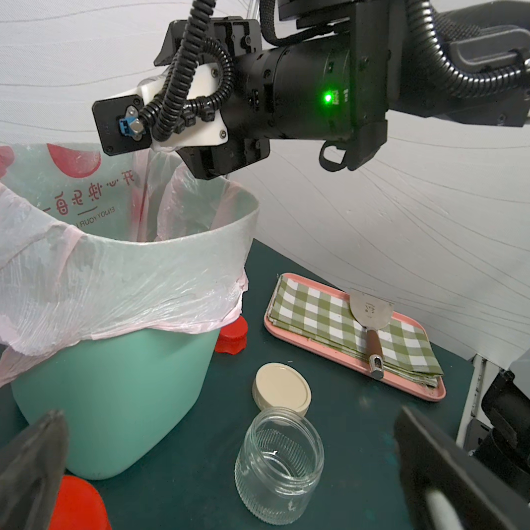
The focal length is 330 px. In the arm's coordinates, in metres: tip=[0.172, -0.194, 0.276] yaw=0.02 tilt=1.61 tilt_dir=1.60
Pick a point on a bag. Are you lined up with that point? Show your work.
Bag: pixel (81, 244)
Spot straight below the gripper: below the image
Offset right in the image ≈ -0.088 m
Offset up in the image ≈ 0.117 m
Image right, in the arm's axes = (cos(yaw), sin(yaw)) = (cos(0.02), sin(0.02)) = (1.000, 0.020)
Image up, in the arm's axes = (-sin(yaw), cos(yaw)) = (-0.020, 1.000)
Move = offset right × image right + offset up × image up = -0.088 × (1.000, 0.020) + 0.117 × (-0.020, 1.000) = (-0.090, 0.115) m
New position = tip + move = (0.172, -0.194) + (-0.090, 0.115) = (0.082, -0.079) m
Length of the move = √((-0.090)² + 0.115²) = 0.146 m
Lined up (within 0.02 m)? 0.146 ≥ 0.02, so no
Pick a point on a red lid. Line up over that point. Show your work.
Red lid: pixel (227, 343)
Spot straight below the gripper: below the image
Offset right in the image ≈ 0.050 m
Offset up in the image ≈ 0.331 m
Image right, in the arm's axes = (cos(yaw), sin(yaw)) = (cos(0.02), sin(0.02)) = (1.000, 0.020)
Image up, in the arm's axes = (-sin(yaw), cos(yaw)) = (-0.020, 1.000)
Move = offset right × image right + offset up × image up = 0.050 × (1.000, 0.020) + 0.331 × (-0.020, 1.000) = (0.043, 0.332) m
New position = tip + move = (0.172, -0.194) + (0.043, 0.332) = (0.215, 0.138) m
Length of the move = √(0.043² + 0.332²) = 0.335 m
Lined up before the move (within 0.02 m)? 0.335 ≥ 0.02, so no
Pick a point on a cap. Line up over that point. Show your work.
Cap: pixel (280, 386)
Spot straight below the gripper: below the image
Offset right in the image ≈ 0.124 m
Offset up in the image ≈ 0.273 m
Image right, in the arm's axes = (cos(yaw), sin(yaw)) = (cos(0.02), sin(0.02)) = (1.000, 0.020)
Image up, in the arm's axes = (-sin(yaw), cos(yaw)) = (-0.020, 1.000)
Move = offset right × image right + offset up × image up = 0.124 × (1.000, 0.020) + 0.273 × (-0.020, 1.000) = (0.119, 0.275) m
New position = tip + move = (0.172, -0.194) + (0.119, 0.275) = (0.291, 0.081) m
Length of the move = √(0.119² + 0.275²) = 0.300 m
Lined up before the move (within 0.02 m)? 0.300 ≥ 0.02, so no
